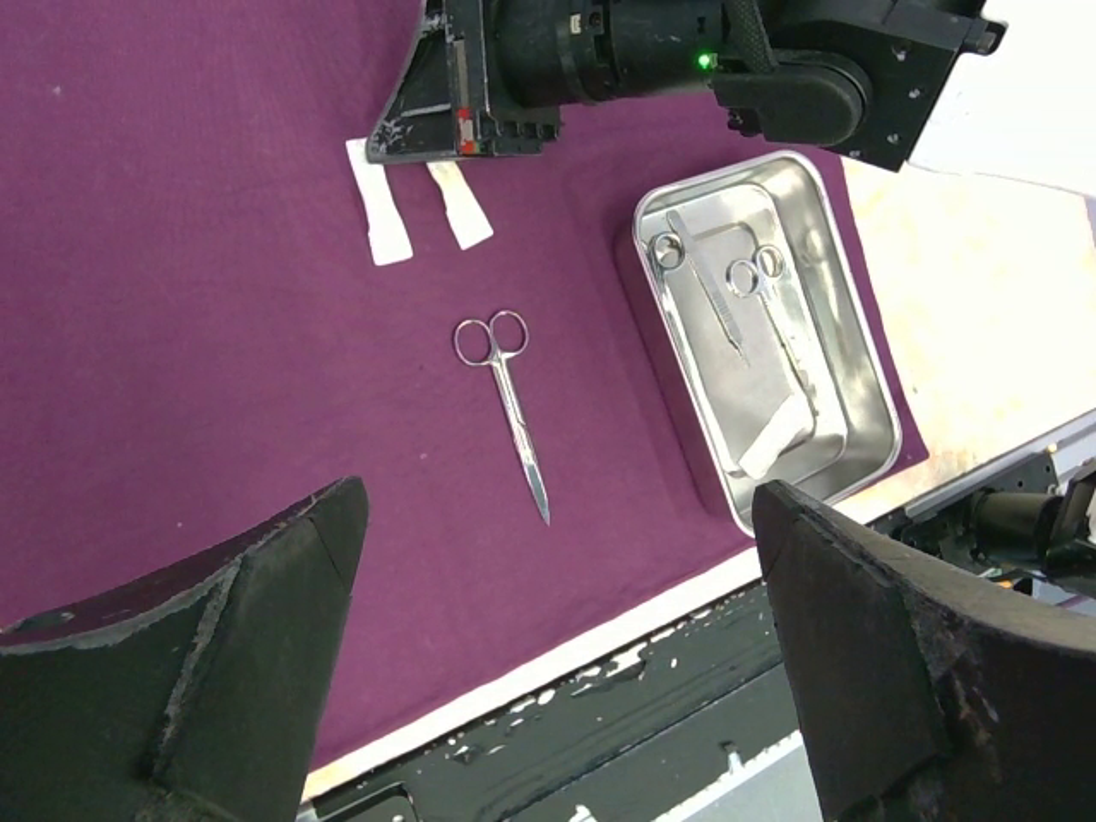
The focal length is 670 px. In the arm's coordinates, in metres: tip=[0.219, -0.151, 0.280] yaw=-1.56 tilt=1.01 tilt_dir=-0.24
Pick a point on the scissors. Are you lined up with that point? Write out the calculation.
Scissors: at (497, 355)
Going straight down, the gripper lands at: (406, 482)
Error right in the image ≈ 0.055 m
Error up in the image ≈ 0.079 m
Image right, in the arm's axes = (cos(yaw), sin(yaw)) = (cos(-1.56), sin(-1.56)) = (0.011, -1.000)
Image up, in the arm's axes = (-sin(yaw), cos(yaw)) = (1.000, 0.011)
Move = error right × image right + error up × image up = 0.055 × (0.011, -1.000) + 0.079 × (1.000, 0.011) = (0.080, -0.054) m
Target = tip + move = (0.219, -0.151) + (0.080, -0.054) = (0.299, -0.205) m
Length of the move = √(0.080² + (-0.054)²) = 0.097 m
Lined up (within 0.02 m)? 0.097 ≥ 0.02, so no
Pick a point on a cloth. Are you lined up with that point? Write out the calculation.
Cloth: at (211, 355)
Going straight down, the gripper lands at: (406, 482)
Error right in the image ≈ -0.107 m
Error up in the image ≈ 0.070 m
Image right, in the arm's axes = (cos(yaw), sin(yaw)) = (cos(-1.56), sin(-1.56)) = (0.011, -1.000)
Image up, in the arm's axes = (-sin(yaw), cos(yaw)) = (1.000, 0.011)
Move = error right × image right + error up × image up = -0.107 × (0.011, -1.000) + 0.070 × (1.000, 0.011) = (0.069, 0.108) m
Target = tip + move = (0.219, -0.151) + (0.069, 0.108) = (0.288, -0.043) m
Length of the move = √(0.069² + 0.108²) = 0.128 m
Lined up (within 0.02 m)? 0.128 ≥ 0.02, so no
